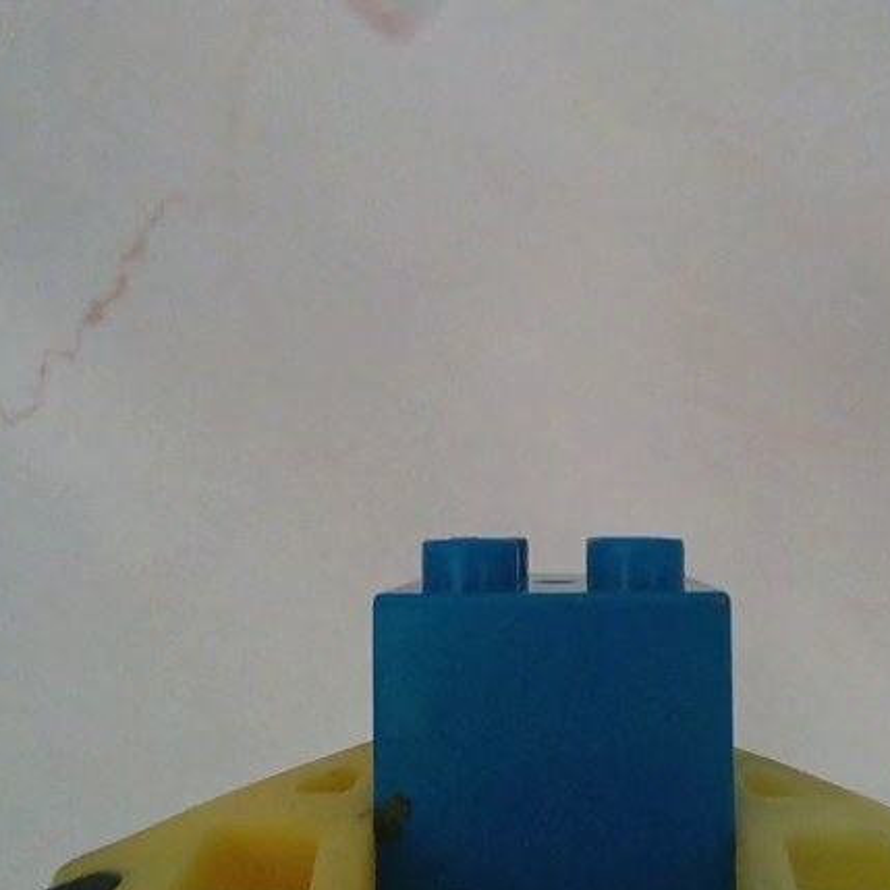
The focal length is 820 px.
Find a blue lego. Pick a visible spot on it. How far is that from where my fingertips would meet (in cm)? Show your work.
Where the fingertips would meet: pixel (555, 789), depth ≈ 9.4 cm
Blue lego: pixel (554, 710), depth ≈ 7.2 cm
Forward = object depth - fingertip depth = 7.2 - 9.4 = -2.2 cm
Right of the fingertips ≈ 0.0 cm
Down from the fingertips ≈ -1.5 cm
Straight-line distance = sqrt(forward^2 + right^2 + down^2) = sqrt((-2.2)^2 + 0.0^2 + (-1.5)^2) = 2.7 cm
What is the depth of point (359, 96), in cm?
24.0
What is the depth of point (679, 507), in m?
0.209
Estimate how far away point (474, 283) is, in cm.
22.7
